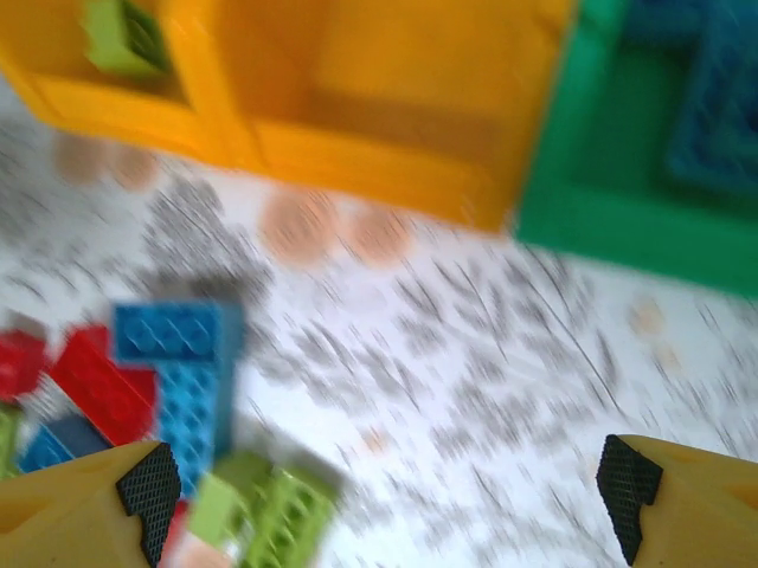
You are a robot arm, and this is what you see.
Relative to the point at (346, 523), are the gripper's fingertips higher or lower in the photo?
Higher.

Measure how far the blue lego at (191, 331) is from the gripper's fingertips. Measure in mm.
159 mm.

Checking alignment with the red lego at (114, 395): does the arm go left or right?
Left.

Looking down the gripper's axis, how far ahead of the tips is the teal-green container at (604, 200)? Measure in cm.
7.6 cm.

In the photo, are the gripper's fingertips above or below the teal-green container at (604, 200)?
Below.

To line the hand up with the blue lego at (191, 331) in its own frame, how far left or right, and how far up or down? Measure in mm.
Left: 92 mm; down: 43 mm.

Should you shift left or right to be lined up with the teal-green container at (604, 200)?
Right.

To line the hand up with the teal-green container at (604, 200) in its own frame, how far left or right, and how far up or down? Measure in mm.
Right: 71 mm; up: 33 mm.

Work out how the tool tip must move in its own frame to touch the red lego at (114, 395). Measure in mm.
Left: 138 mm; down: 80 mm; forward: 121 mm.

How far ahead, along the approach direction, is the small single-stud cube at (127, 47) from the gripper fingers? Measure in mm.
177 mm.

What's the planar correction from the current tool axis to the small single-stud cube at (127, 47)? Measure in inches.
Left: 4.8 in; up: 3.2 in.

